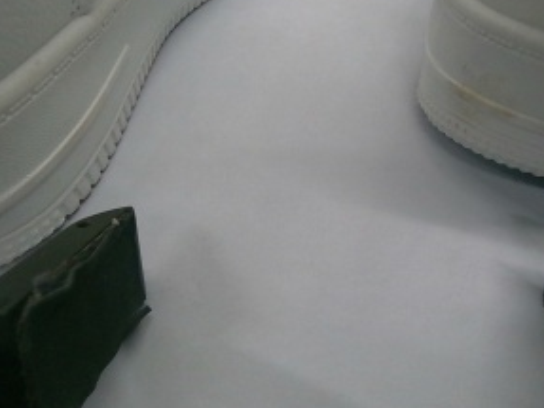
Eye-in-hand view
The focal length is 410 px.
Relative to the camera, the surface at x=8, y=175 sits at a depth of 13 cm.
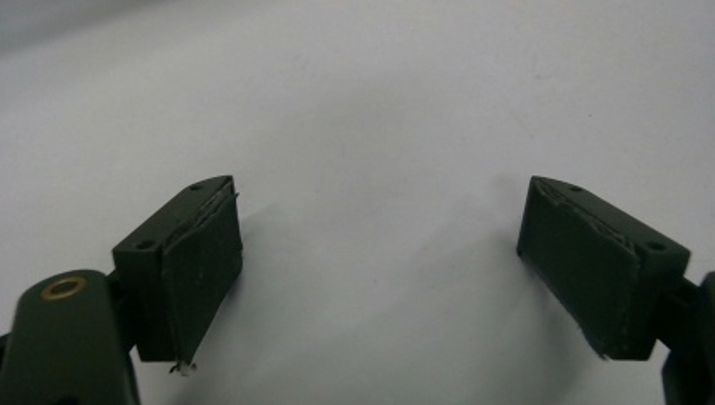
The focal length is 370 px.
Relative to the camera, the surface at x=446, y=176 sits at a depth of 12 cm.
